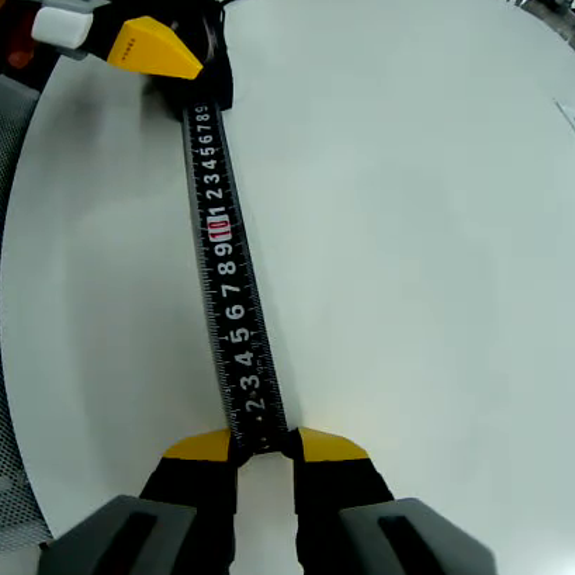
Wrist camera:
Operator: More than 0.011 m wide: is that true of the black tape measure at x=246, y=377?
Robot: yes
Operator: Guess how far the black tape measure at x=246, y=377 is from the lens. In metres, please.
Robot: Approximately 0.116 m.
